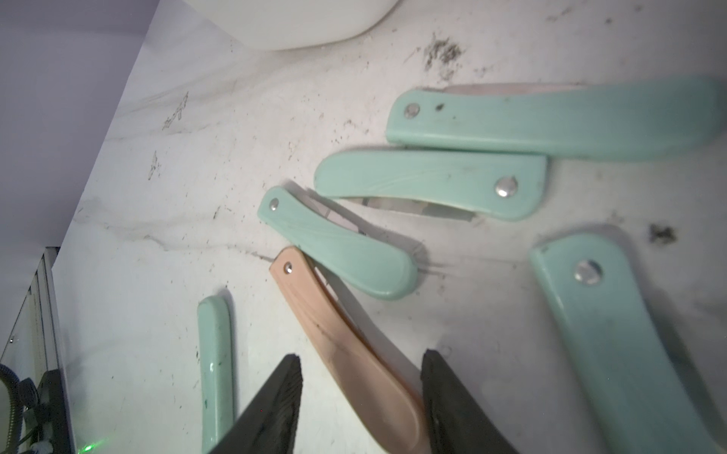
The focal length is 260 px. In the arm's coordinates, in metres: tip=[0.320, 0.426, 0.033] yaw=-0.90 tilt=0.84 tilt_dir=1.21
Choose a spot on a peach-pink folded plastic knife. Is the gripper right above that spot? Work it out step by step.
Peach-pink folded plastic knife: pixel (343, 342)
Where the gripper would land: (367, 364)
Error right in the image ~ -0.011 m
Error up in the image ~ 0.007 m
Image right, in the arm's axes = (cos(yaw), sin(yaw)) = (cos(-0.90), sin(-0.90)) = (0.622, -0.783)
Image up, in the arm's axes = (-sin(yaw), cos(yaw)) = (0.783, 0.622)
Move = error right * image right + error up * image up = -0.011 * (0.622, -0.783) + 0.007 * (0.783, 0.622) = (-0.001, 0.013) m
Goal = tip + move = (0.320, 0.426) + (-0.001, 0.013) = (0.319, 0.439) m
Length of the move = sqrt((-0.001)**2 + 0.013**2) = 0.013 m
Lined up (within 0.02 m)? 0.013 < 0.02, so yes
